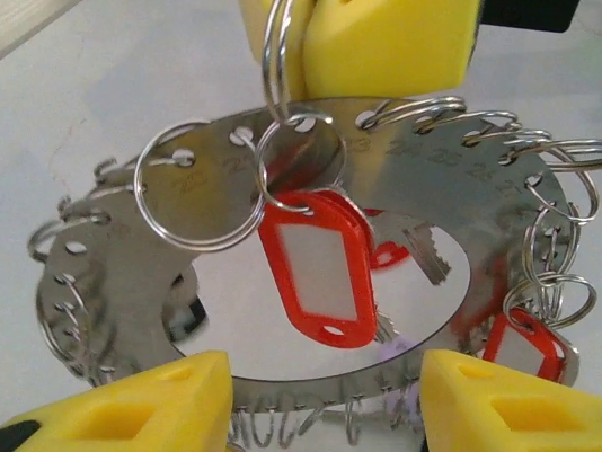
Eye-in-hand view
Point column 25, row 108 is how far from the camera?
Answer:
48.0 cm
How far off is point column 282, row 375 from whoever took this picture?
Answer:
24.1 cm
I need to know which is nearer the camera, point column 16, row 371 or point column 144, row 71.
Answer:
Point column 16, row 371
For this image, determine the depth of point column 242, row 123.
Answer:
8.2 cm
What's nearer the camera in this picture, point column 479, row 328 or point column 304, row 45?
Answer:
Point column 304, row 45
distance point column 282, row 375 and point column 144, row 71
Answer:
38.4 cm
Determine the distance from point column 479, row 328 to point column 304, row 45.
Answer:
9.8 cm
